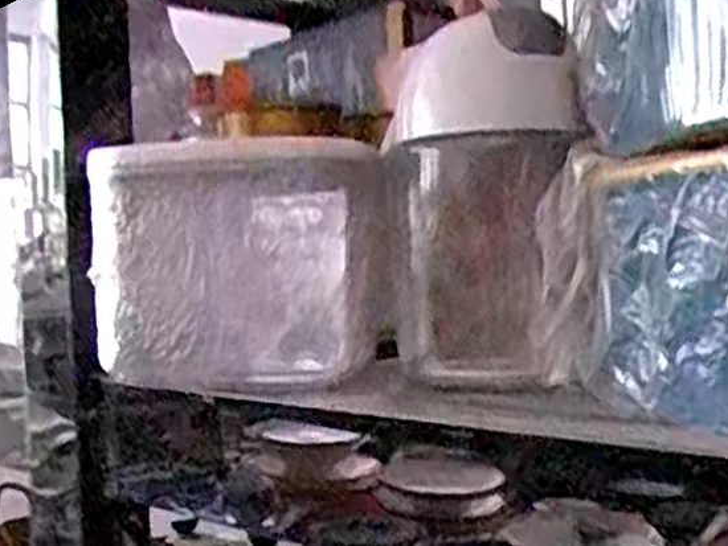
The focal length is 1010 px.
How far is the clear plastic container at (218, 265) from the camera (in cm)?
38.9
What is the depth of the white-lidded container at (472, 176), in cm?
35.0
